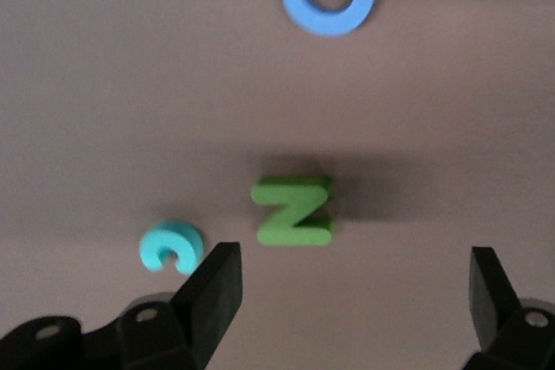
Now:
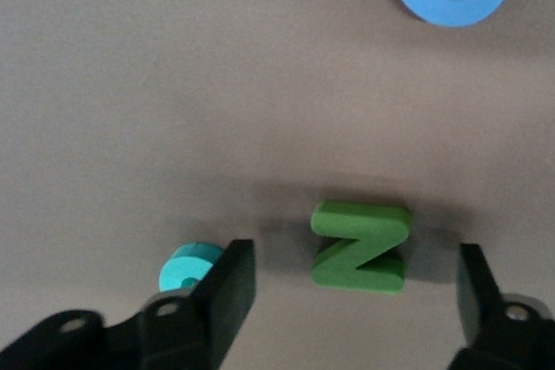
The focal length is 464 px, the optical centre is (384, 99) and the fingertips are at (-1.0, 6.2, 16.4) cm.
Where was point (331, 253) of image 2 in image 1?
[271, 216]
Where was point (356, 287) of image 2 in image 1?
[294, 242]
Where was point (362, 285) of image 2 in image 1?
[298, 240]
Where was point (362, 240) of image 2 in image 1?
[292, 205]
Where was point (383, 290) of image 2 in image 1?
[316, 242]
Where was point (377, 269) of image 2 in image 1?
[309, 226]
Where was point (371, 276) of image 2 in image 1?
[305, 231]
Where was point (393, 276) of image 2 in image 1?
[322, 229]
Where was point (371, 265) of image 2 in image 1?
[303, 223]
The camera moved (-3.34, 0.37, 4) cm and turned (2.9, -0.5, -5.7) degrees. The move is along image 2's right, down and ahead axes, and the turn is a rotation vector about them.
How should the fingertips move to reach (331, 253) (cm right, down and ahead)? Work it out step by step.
Same point in image 1: (271, 216)
Lens distortion: small
Corrected for the turn = (271, 216) rotated by (-2.9, 0.5, 5.7) degrees = (261, 229)
Shift in x = 261 - 331 = -70 px
Pixels from centre = 261 - 384 = -123 px
Depth = (focal length * move right - pixels from centre * move ahead) / shift = (464 * (-3.34) - (-123) * 4) / (-70) = (-1549.76 - (-492)) / (-70) = -1057.76 / (-70) = 15.1 cm
Right of the camera = (x - centre x) * depth / focal length = (331 - 384) * 15.1 / 464 = -1.7 cm
Down from the camera = (y - centre y) * depth / focal length = (253 - 99) * 15.1 / 464 = 5.0 cm
Offset = (right, down, depth) - fingertips = (-1.7, 5.0, 15.1) - (-1.0, 6.2, 16.4) = (-0.7, -1.2, -1.3) cm
Would closing now pinch that exact spot? maybe
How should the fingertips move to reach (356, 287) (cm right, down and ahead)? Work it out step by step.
Same point in image 1: (294, 242)
Lens distortion: small
Corrected for the turn = (294, 242) rotated by (-2.9, 0.5, 5.7) degrees = (282, 258)
Shift in x = 282 - 356 = -74 px
Pixels from centre = 282 - 384 = -102 px
Depth = (focal length * move right - pixels from centre * move ahead) / shift = (464 * (-3.34) - (-102) * 4) / (-74) = (-1549.76 - (-408)) / (-74) = -1141.76 / (-74) = 15.4 cm
Right of the camera = (x - centre x) * depth / focal length = (356 - 384) * 15.4 / 464 = -0.9 cm
Down from the camera = (y - centre y) * depth / focal length = (287 - 99) * 15.4 / 464 = 6.2 cm
Offset = (right, down, depth) - fingertips = (-0.9, 6.2, 15.4) - (-1.0, 6.2, 16.4) = (0.1, 0.0, -1.0) cm
Would closing now pinch that exact spot? yes
